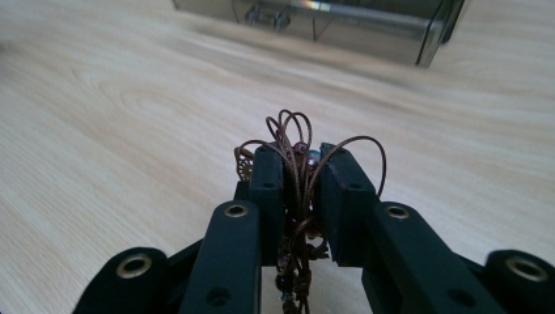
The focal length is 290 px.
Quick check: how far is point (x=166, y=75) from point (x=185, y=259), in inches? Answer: 8.5 in or so.
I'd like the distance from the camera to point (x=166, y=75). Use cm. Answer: The camera is 24.4 cm from point (x=166, y=75).
